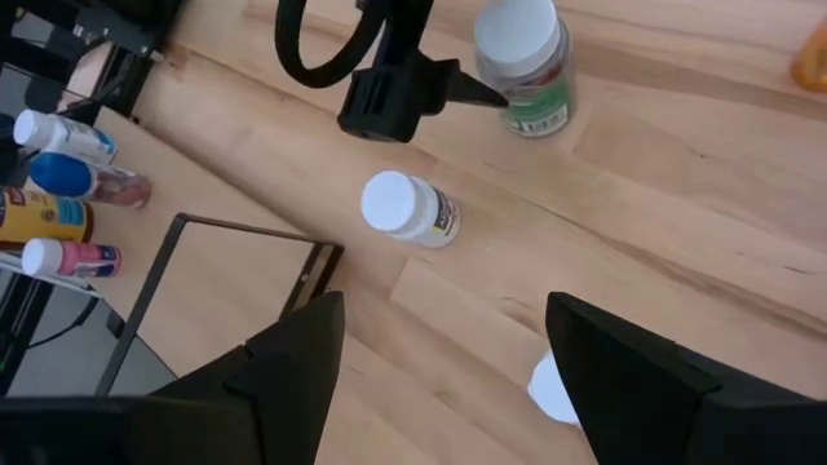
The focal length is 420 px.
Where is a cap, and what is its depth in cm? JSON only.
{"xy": [514, 26], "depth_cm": 25.2}
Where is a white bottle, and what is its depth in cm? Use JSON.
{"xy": [408, 211], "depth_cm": 29.0}
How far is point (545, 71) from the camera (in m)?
0.26
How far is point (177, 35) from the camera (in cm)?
58.0
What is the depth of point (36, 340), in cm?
71.6
